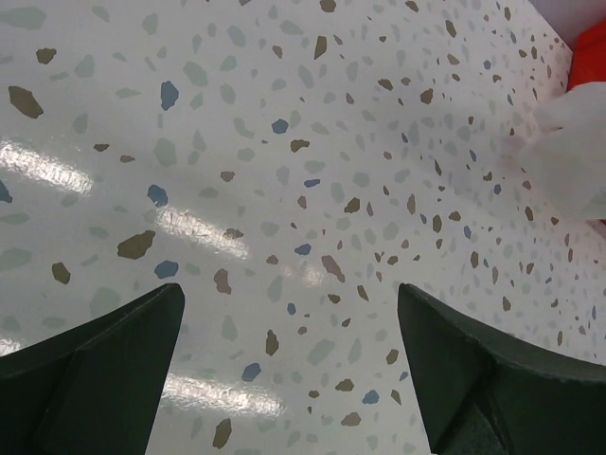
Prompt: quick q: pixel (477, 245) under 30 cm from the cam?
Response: no

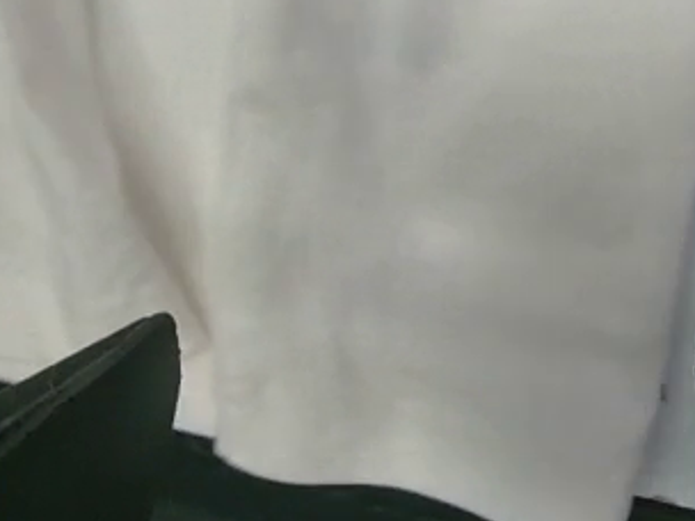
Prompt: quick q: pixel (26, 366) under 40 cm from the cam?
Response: yes

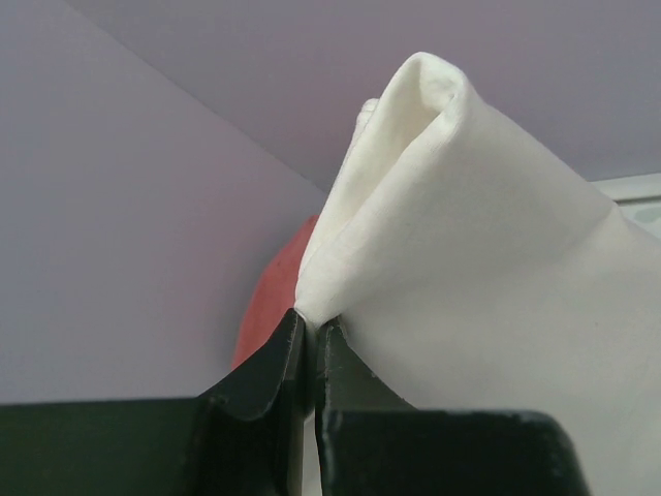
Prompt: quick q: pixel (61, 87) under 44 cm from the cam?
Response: yes

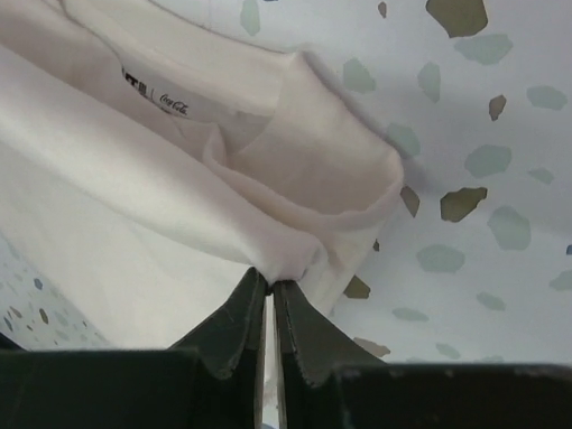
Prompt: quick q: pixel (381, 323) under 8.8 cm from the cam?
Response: no

